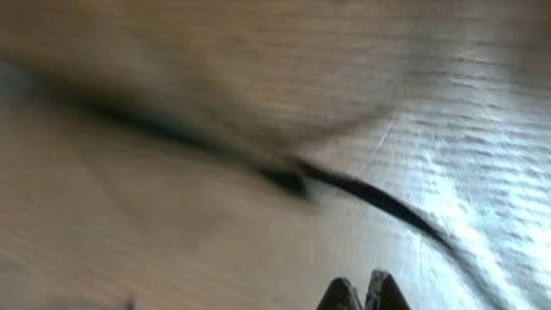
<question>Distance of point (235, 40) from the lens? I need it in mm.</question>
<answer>168</answer>
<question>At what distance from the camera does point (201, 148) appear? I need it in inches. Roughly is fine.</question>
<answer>8</answer>
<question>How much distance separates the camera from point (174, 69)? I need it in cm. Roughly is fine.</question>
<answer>19</answer>
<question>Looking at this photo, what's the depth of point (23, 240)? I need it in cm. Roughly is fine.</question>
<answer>31</answer>
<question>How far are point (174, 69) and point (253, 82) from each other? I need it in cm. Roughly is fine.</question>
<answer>4</answer>
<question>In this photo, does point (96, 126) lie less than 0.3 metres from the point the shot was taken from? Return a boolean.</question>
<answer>true</answer>
